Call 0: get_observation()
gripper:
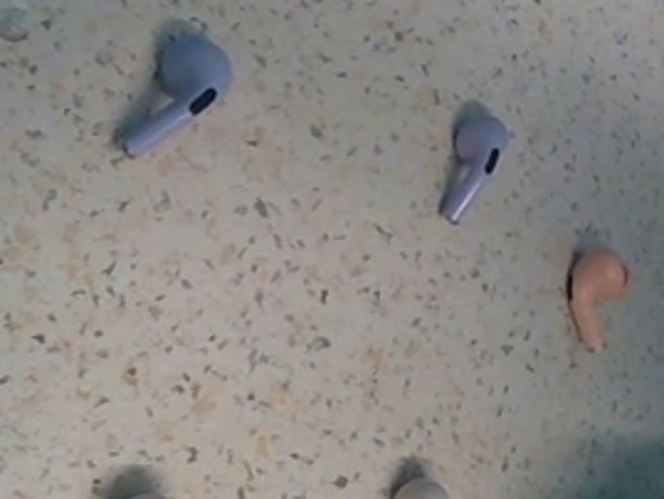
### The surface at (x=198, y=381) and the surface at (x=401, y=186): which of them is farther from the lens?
Looks like the surface at (x=401, y=186).

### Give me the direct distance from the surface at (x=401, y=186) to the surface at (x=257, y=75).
5.4 cm or so.

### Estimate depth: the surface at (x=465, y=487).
Roughly 27.9 cm from the viewpoint.

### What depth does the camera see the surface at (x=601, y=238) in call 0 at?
The depth is 32.0 cm.

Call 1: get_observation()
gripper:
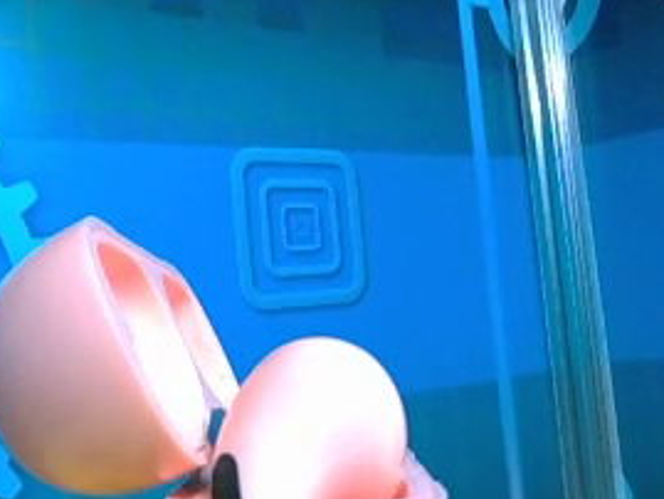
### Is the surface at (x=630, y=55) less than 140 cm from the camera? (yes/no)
Yes.

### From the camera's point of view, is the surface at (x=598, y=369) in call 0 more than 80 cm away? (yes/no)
No.

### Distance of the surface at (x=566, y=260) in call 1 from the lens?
Its depth is about 84.6 cm.

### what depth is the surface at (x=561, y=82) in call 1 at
Looks like 85.5 cm.

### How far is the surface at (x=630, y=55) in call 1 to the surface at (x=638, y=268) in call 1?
Close to 18.0 cm.

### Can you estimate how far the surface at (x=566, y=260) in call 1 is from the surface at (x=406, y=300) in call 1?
Estimated: 17.3 cm.

